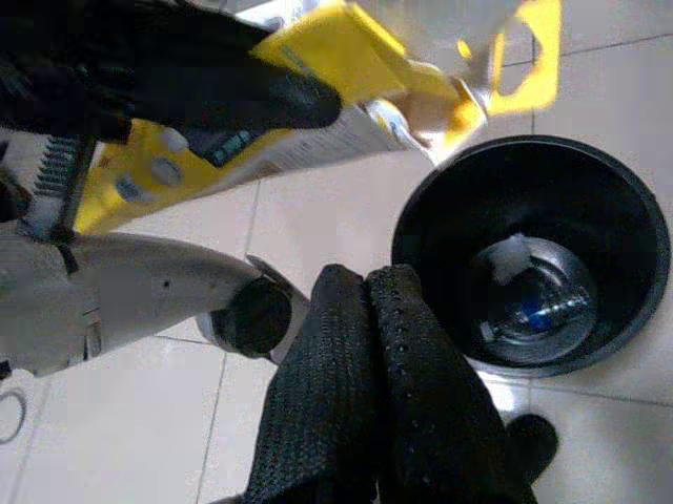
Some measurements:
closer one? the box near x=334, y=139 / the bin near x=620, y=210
the box
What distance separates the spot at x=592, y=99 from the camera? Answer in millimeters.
669 millimeters
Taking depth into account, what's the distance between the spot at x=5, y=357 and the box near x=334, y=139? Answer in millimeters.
184 millimeters
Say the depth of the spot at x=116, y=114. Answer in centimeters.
13.2 centimeters
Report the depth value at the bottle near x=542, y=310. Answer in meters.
0.599 meters
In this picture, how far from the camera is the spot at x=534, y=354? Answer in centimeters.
60.4 centimeters
